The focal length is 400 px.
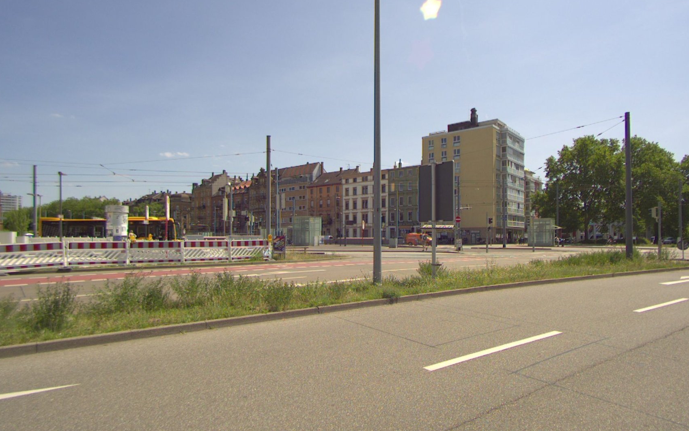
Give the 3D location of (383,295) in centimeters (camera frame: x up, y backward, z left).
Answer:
(-155, -800, -79)

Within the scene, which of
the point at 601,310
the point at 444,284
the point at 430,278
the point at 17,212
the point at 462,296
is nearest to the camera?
the point at 601,310

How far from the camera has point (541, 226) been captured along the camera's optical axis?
63100 mm

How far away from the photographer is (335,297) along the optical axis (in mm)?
7636

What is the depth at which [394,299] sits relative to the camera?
817 centimetres

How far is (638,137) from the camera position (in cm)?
7724

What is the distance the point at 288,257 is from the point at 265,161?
22.3 ft

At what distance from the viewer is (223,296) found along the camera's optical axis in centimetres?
751

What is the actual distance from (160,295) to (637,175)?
89.8 m

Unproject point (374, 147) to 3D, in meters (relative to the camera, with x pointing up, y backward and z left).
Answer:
(1.60, -9.86, -0.74)

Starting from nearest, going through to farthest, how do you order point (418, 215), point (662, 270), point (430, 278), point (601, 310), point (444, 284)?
point (601, 310) → point (444, 284) → point (430, 278) → point (418, 215) → point (662, 270)

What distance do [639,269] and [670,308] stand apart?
30.0 ft

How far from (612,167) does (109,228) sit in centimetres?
7661

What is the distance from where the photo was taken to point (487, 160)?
8023 cm

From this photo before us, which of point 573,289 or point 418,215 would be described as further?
point 418,215

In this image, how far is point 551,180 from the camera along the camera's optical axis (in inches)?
3140

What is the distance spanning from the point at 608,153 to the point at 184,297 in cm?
8179

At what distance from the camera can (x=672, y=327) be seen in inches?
245

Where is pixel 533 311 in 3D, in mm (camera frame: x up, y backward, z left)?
(-1686, -7265, -3433)

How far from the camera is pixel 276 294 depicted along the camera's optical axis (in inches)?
272

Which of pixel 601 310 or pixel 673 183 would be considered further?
pixel 673 183

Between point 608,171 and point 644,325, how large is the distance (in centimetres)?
7861

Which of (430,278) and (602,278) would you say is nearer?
(430,278)
